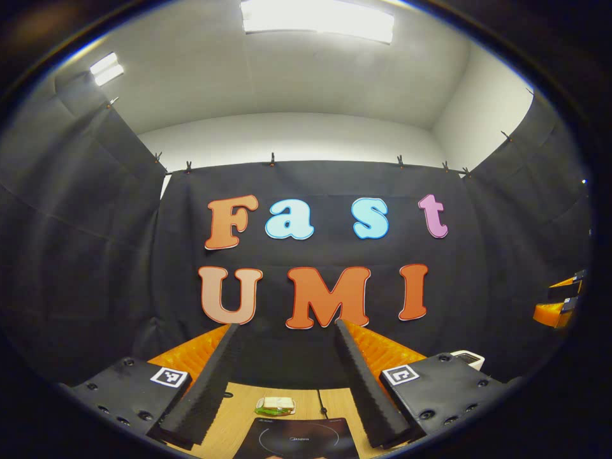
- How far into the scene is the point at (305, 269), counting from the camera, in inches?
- 33.8 in
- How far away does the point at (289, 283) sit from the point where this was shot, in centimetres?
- 84.0 cm
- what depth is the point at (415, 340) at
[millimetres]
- 717 mm
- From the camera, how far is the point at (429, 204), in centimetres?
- 101.6 cm
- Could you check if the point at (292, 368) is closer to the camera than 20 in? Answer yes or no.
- no
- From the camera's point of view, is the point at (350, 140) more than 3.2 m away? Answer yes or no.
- no
